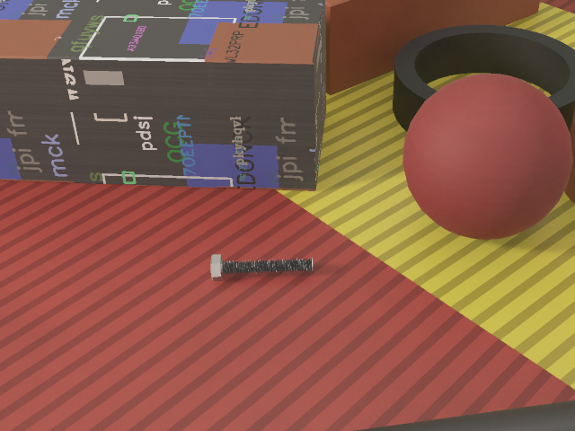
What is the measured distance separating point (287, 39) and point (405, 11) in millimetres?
118

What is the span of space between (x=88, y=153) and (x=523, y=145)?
19.1cm

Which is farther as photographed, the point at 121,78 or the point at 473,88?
the point at 121,78

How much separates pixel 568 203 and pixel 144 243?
0.185 meters

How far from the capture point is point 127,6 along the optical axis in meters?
0.400

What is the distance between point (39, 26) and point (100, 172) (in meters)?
0.070

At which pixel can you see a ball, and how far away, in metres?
[487, 156], 0.316 metres

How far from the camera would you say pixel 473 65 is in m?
0.471

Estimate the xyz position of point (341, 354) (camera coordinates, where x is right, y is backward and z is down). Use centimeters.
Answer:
(2.0, -31.1, 5.0)

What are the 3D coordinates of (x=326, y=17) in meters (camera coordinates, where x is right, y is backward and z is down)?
(0.020, -0.433, -0.100)

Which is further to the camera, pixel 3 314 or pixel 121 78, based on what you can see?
pixel 121 78

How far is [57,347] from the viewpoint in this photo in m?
0.318

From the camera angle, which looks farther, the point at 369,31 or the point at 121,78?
the point at 369,31

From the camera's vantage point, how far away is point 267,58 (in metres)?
0.354

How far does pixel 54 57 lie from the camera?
14.24 inches

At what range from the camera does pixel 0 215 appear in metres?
0.384

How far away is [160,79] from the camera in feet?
1.189

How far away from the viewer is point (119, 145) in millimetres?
385
